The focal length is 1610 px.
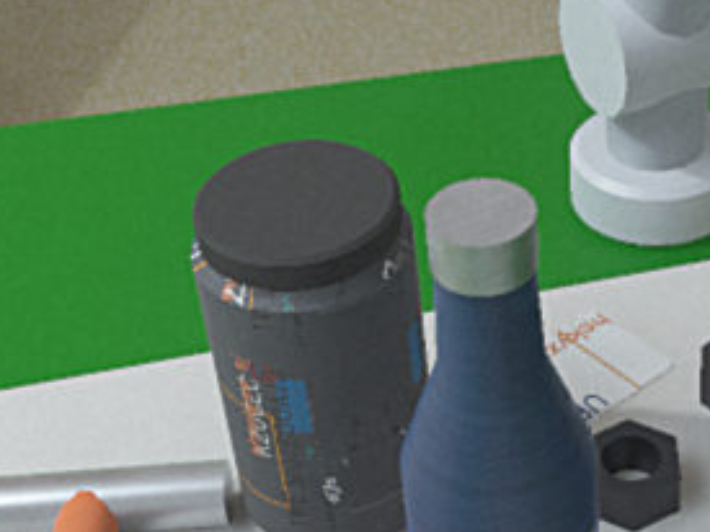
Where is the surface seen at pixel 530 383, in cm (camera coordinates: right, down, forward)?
(5.0, 3.3, 45.3)

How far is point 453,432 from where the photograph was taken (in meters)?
0.460

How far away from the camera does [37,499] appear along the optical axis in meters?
0.656

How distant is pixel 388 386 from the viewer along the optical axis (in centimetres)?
59.8

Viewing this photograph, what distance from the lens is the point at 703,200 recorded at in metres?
0.757

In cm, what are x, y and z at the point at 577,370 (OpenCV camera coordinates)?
(9.9, 4.7, 71.2)

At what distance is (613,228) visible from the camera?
775 mm

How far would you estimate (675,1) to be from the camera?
69.2 cm

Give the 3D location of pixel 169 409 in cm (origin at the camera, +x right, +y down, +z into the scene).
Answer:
(-8.1, 6.3, 72.4)

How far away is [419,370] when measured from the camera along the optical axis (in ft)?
2.016

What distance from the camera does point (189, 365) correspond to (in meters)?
0.745

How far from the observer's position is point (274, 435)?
60.5cm
